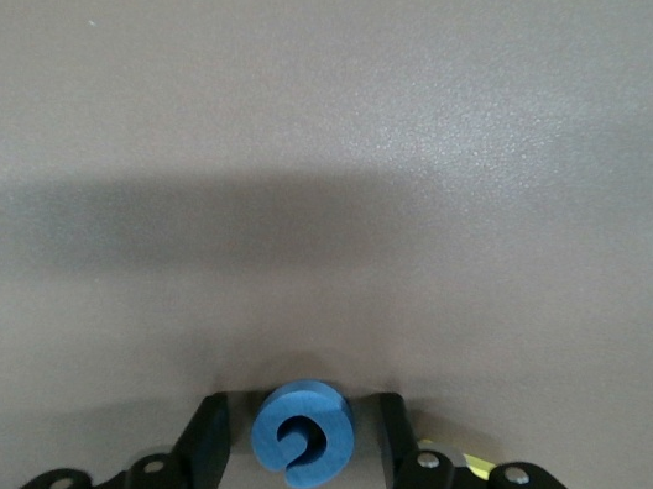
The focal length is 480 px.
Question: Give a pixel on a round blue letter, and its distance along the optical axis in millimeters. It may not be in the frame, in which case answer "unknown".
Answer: (304,436), 148 millimetres

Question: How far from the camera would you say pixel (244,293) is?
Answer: ~148 millimetres.

